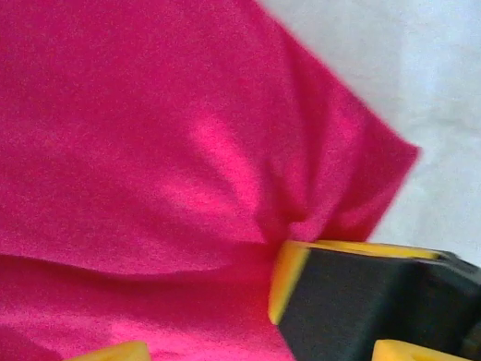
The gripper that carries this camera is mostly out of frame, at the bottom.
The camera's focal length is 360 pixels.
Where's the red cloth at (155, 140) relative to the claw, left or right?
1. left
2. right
1
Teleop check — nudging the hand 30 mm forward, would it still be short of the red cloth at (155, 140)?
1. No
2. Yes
2
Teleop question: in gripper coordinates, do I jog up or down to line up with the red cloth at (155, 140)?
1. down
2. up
2
